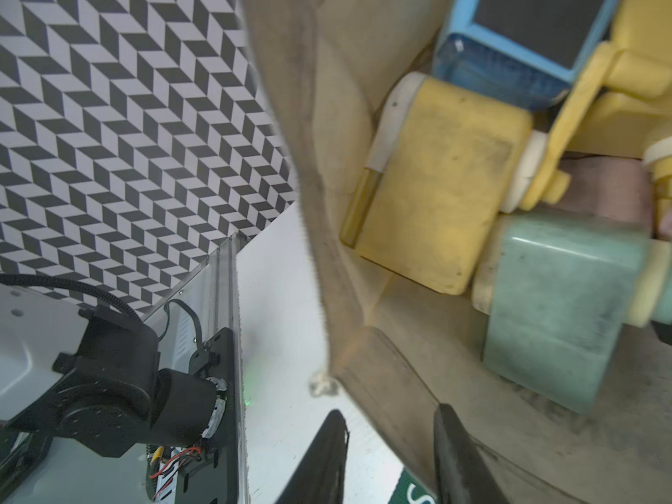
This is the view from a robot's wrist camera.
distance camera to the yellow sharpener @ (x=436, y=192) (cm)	12.5
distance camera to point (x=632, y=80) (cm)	11.1
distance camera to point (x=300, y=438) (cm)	24.5
